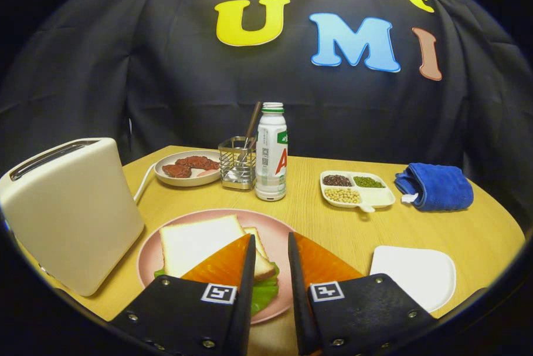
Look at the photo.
further back: the white bread slice or the white bottle	white bottle
the folded blue cloth distance from lens (mm)	297
distance from camera to the pink plate (mm)	266
3D dist the pink plate at (275, 224) to the white bread slice at (194, 243) (mm)	142
